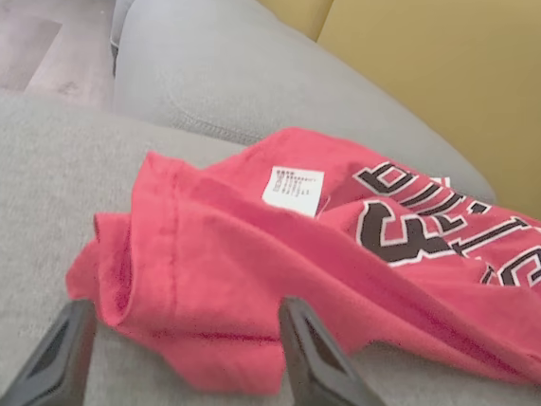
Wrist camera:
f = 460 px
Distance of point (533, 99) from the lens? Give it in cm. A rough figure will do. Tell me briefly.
Along the camera's viewing axis, point (533, 99) is 85 centimetres out.
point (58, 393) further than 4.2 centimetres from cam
Yes
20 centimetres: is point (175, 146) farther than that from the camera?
Yes
